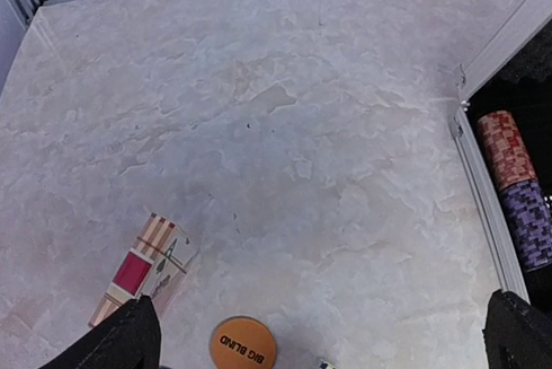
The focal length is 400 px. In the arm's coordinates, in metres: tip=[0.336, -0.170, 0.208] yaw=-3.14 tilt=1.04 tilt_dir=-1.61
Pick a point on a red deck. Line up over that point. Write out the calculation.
Red deck: pixel (140, 270)
Spot straight below the gripper: (301, 346)
Error right in the image ≈ -0.104 m
Error up in the image ≈ 0.039 m
Image right, in the arm's axes = (cos(yaw), sin(yaw)) = (cos(-3.14), sin(-3.14)) = (-1.000, -0.002)
Image up, in the arm's axes = (-sin(yaw), cos(yaw)) = (0.002, -1.000)
Move = error right × image right + error up × image up = -0.104 × (-1.000, -0.002) + 0.039 × (0.002, -1.000) = (0.104, -0.039) m
Target = tip + move = (0.336, -0.170) + (0.104, -0.039) = (0.440, -0.209) m
Length of the move = √(0.104² + (-0.039)²) = 0.111 m
Lined up before moving (within 0.02 m)? 0.111 ≥ 0.02, so no
